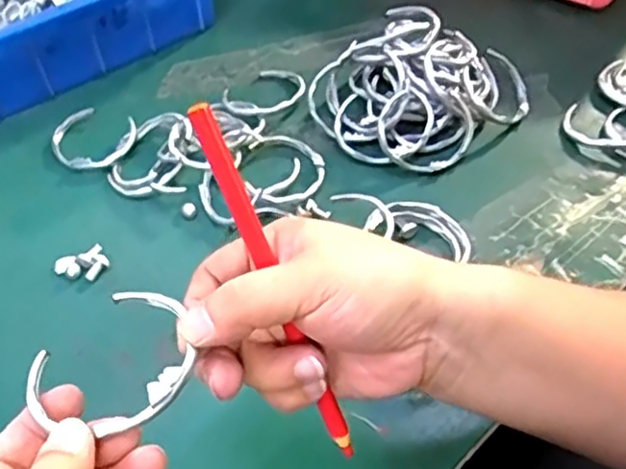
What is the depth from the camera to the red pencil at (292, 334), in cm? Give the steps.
Opposite edges: (196, 103), (351, 458)
Actual size across the view: about 15.9 cm
Apparent size = sqrt((351 - 196)^2 + (458 - 103)^2) = 387 px
Focal length: about 660 px
Distance from the camera = focal length * actual size / apparent size = 660 * 15.9 / 387 = 27.1 cm
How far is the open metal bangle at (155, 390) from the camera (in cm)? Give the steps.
Opposite edges: (37, 423), (185, 308)
Actual size across the view: about 7.1 cm
Apparent size = sqrt((185 - 37)^2 + (423 - 308)^2) = 187 px
Distance from the camera = focal length * actual size / apparent size = 660 * 7.1 / 187 = 25.1 cm
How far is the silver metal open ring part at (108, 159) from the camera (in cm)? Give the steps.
Opposite edges: (51, 139), (136, 139)
Actual size across the view: about 6.3 cm
Apparent size = 136 - 51 = 85 px
Distance from the camera = focal length * actual size / apparent size = 660 * 6.3 / 85 = 48.9 cm
